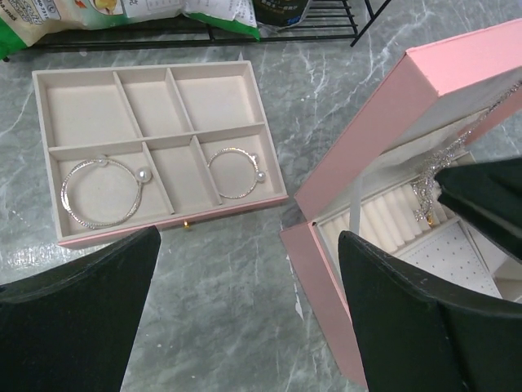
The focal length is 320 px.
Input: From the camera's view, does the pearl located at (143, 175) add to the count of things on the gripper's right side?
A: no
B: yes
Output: A
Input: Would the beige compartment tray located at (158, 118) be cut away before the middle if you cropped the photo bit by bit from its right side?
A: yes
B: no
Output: B
